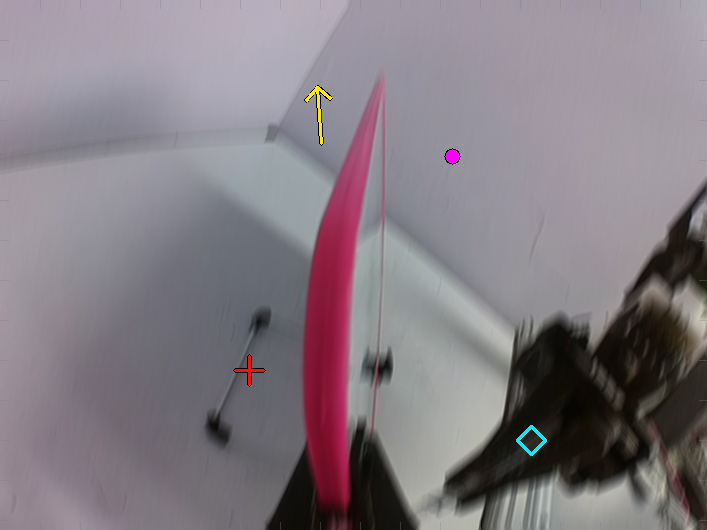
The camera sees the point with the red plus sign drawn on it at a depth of 35 cm.
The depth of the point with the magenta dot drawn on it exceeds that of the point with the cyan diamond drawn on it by 57 cm.
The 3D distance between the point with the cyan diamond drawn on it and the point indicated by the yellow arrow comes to 85 cm.
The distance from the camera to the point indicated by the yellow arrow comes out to 83 cm.
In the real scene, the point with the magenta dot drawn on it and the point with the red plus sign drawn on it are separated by 59 cm, point to point.
